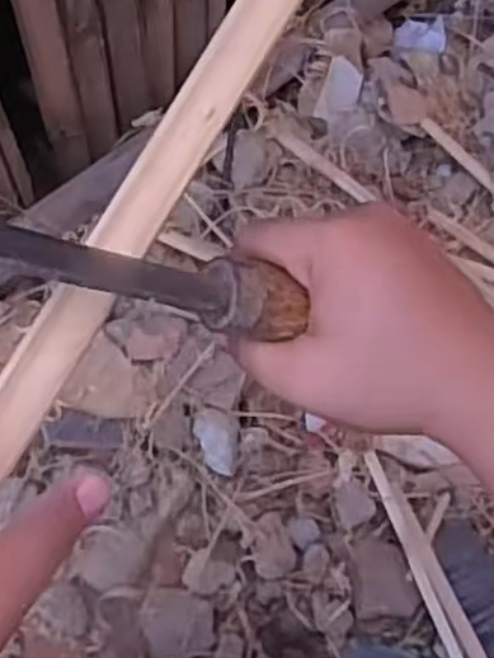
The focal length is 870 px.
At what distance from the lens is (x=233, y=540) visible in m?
0.749

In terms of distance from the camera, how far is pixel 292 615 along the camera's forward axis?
2.448 feet

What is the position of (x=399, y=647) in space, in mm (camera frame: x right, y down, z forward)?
(116, 239, 747)

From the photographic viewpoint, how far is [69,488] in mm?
337

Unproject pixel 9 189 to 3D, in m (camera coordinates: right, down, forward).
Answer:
(-0.206, -0.121, 0.731)

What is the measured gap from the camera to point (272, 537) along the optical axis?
2.483 feet

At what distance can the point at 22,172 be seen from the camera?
2.383 ft

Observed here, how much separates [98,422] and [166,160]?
1.359ft

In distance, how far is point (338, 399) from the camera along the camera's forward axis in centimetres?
35.5

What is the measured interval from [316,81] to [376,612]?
48.0 centimetres

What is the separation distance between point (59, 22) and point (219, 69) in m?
0.354

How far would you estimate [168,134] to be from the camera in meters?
0.344

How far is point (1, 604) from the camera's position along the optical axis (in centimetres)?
30.2

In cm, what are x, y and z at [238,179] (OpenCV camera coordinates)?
(-0.9, -14.5, 82.4)

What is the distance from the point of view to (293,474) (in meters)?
0.776
